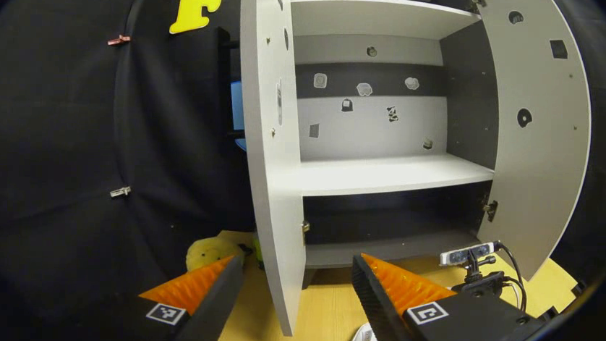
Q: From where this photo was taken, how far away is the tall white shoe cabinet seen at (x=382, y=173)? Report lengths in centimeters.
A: approximately 51.4cm
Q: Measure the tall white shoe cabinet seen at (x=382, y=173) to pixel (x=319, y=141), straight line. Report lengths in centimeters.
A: approximately 24.2cm
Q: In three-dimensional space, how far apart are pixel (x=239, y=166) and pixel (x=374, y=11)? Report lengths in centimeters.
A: approximately 72.5cm
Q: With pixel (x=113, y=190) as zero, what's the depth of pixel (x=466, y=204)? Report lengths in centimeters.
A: approximately -15.8cm
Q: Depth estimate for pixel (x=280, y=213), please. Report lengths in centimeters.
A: approximately 24.0cm
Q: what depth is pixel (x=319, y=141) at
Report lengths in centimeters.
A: approximately 68.4cm
